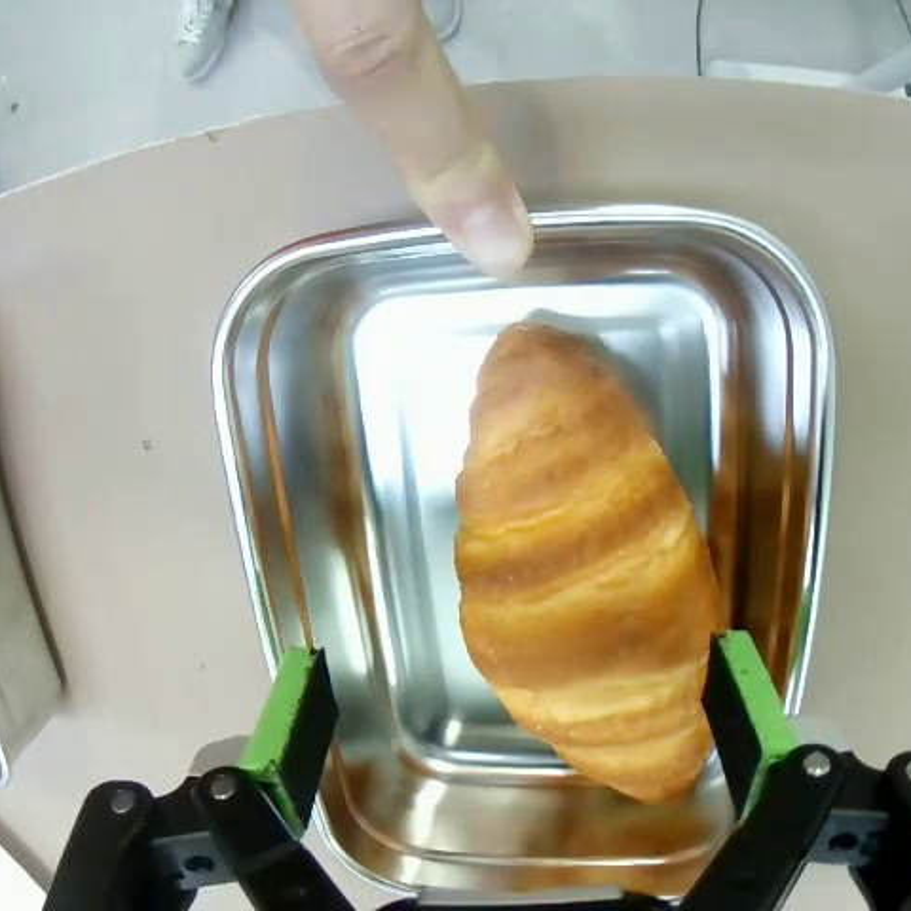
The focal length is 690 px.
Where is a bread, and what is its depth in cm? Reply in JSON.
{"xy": [583, 557], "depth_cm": 13.9}
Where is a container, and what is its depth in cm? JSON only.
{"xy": [283, 572], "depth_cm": 16.0}
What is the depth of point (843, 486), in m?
0.178
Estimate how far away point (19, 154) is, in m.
1.054
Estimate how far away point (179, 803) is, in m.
0.094
